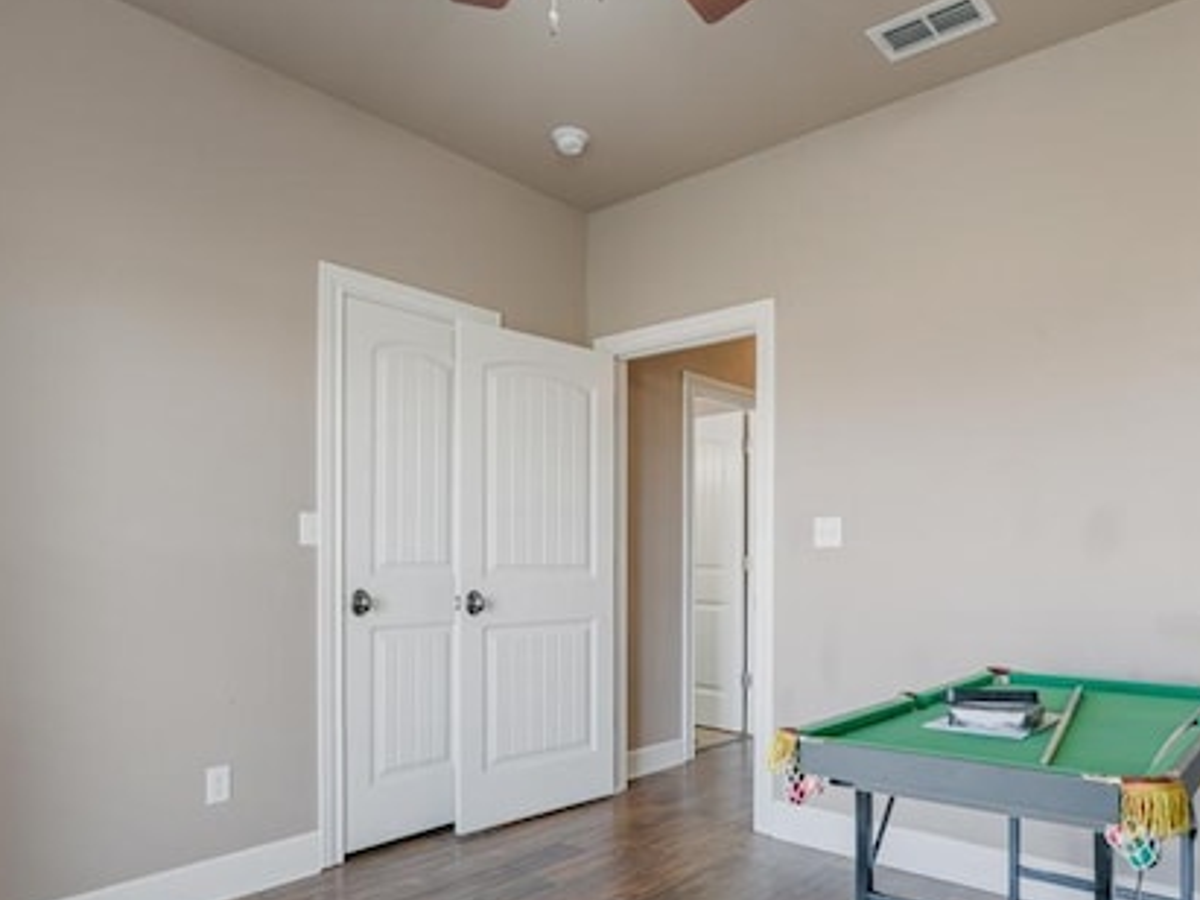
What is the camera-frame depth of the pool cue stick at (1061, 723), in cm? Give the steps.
Opposite edges: (1081, 685), (1044, 766)
Real size parallel to the image plane ≈ 19.2 cm
Apparent size = √((1081 - 1044)² + (766 - 685)²) = 89 px
Focal length ≈ 840 px
Depth = focal length × real size / apparent size = 840 × 19.2 / 89 = 181.2 cm
